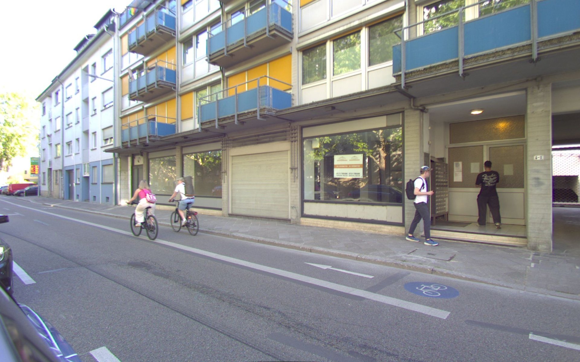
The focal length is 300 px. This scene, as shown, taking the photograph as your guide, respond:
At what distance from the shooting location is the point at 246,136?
12.2 m

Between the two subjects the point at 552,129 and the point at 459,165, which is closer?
the point at 552,129

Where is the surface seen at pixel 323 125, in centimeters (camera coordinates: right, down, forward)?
(124, -175, 989)

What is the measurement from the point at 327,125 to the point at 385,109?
6.61 feet

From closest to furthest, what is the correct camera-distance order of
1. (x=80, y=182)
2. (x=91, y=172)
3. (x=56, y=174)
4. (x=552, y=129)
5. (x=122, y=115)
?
(x=552, y=129) → (x=122, y=115) → (x=91, y=172) → (x=80, y=182) → (x=56, y=174)

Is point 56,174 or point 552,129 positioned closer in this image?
point 552,129

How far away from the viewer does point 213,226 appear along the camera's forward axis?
1081cm

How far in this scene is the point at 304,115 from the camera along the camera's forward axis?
32.1 feet

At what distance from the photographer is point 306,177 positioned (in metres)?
10.6

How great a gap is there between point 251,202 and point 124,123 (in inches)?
549

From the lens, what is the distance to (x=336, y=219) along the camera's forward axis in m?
9.51

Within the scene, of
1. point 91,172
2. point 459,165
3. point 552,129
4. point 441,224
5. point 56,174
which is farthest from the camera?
point 56,174

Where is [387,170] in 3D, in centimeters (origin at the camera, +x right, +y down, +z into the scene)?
(551, -52, 1626)

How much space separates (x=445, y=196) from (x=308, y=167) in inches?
177

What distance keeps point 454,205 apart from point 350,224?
11.0 feet

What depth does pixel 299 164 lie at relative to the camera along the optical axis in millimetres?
10398

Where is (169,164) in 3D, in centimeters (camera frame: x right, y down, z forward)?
(-747, -96, 1948)

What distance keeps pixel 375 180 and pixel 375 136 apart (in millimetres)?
5479

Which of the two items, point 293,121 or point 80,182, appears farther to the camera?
point 80,182

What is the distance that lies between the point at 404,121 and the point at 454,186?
3047 millimetres

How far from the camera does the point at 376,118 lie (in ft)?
28.4

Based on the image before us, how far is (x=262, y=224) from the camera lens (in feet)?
35.5

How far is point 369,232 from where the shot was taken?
870 cm
